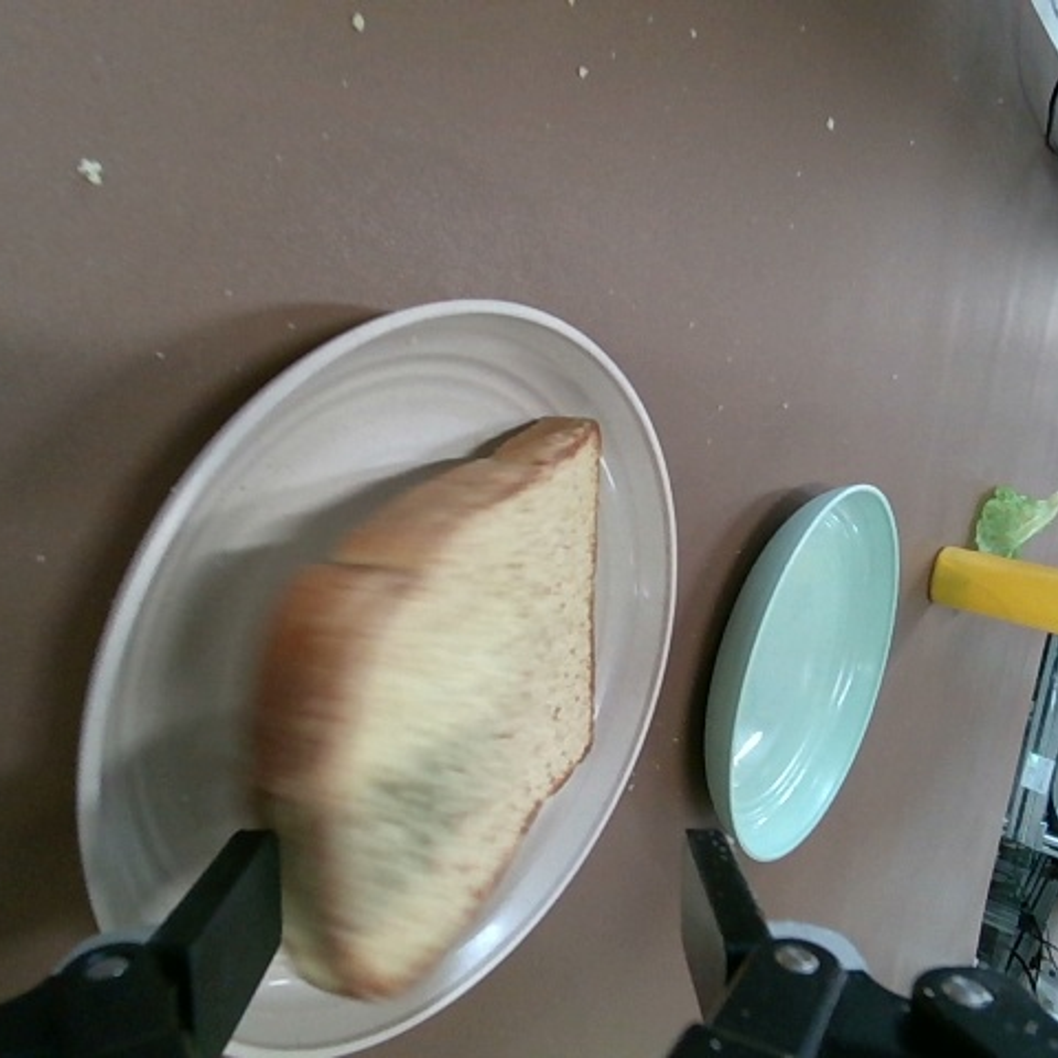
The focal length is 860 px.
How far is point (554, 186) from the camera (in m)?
0.256
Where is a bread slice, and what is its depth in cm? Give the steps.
Position in the image: (424, 710)
Opposite edges: (416, 979), (431, 481)
Apparent span = √((431 − 416)² + (979 − 481)²) = 498 px
Real span ≈ 11.2 cm
Depth = focal length × real span / apparent span = 860 × 11.2 / 498 = 19.3 cm
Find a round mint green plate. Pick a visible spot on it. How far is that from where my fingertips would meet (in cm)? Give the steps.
Where the fingertips would meet: pixel (482, 861), depth ≈ 16.4 cm
Round mint green plate: pixel (801, 662), depth ≈ 47.8 cm
Forward = object depth − fingertip depth = 47.8 − 16.4 = 31.4 cm
Right of the fingertips ≈ 15.9 cm
Down from the fingertips ≈ 0.7 cm
Distance = √(forward² + right² + down²) = √(31.4² + 15.9² + 0.7²) = 35.2 cm
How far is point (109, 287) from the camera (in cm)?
16.5
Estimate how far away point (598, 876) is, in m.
0.360
